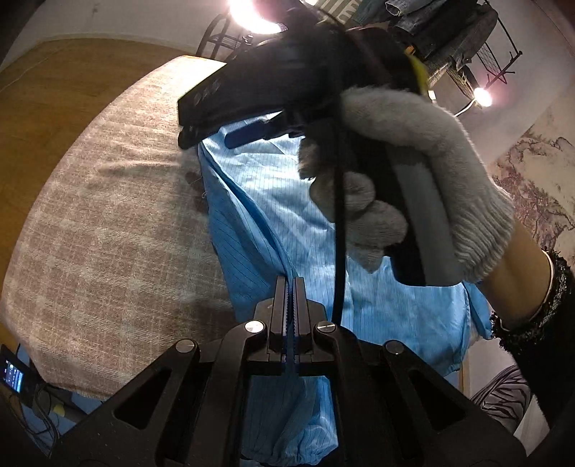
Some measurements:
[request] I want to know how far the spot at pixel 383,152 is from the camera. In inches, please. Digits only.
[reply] 3.2
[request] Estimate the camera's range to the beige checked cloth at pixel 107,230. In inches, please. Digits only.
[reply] 5.5
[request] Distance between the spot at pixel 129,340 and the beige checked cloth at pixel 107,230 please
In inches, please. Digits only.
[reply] 3.6
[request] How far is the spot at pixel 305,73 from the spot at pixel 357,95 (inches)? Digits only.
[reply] 0.9
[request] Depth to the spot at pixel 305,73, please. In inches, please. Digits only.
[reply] 2.9
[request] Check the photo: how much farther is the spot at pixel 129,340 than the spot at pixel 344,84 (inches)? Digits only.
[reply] 1.5
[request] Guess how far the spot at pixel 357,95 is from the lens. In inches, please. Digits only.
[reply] 2.9
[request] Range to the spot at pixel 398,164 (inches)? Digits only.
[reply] 3.2
